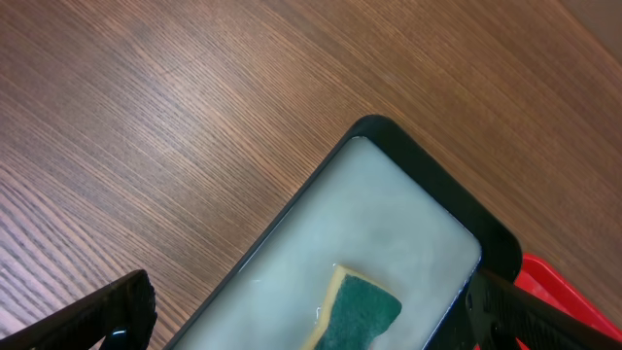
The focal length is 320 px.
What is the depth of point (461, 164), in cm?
31.3
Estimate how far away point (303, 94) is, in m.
0.29
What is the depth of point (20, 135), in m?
0.24
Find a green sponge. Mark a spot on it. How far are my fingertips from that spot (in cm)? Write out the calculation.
Where the fingertips would meet: at (308, 287), depth ≈ 9.5 cm
Green sponge: at (362, 309), depth ≈ 24.0 cm
Ahead = object depth - fingertip depth = 24.0 - 9.5 = 14.5 cm
Right of the fingertips ≈ 3.9 cm
Down from the fingertips ≈ 6.8 cm
Distance = sqrt(ahead^2 + right^2 + down^2) = sqrt(14.5^2 + 3.9^2 + 6.8^2) = 16.5 cm
